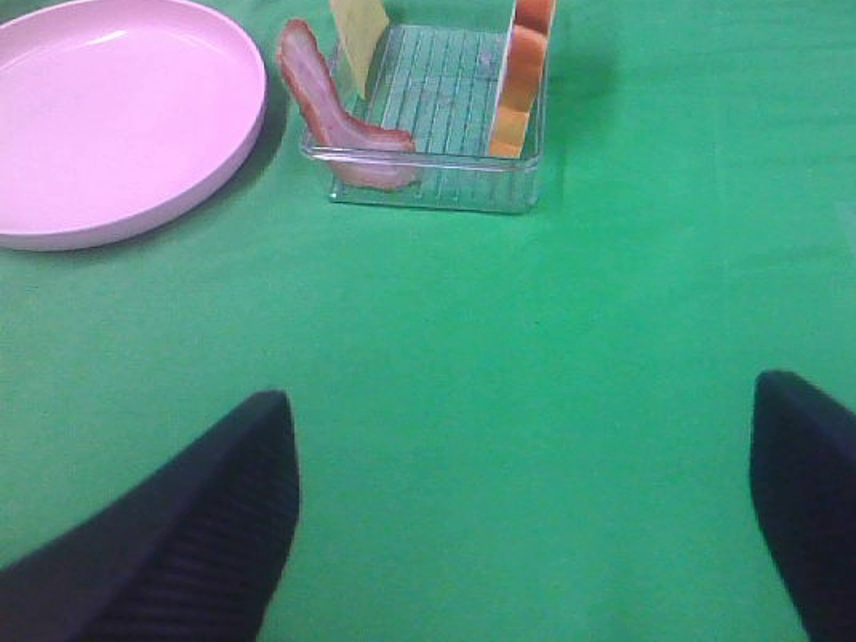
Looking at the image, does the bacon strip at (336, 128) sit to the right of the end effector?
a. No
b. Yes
a
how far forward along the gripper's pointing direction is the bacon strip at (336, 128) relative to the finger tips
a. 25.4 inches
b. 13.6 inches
b
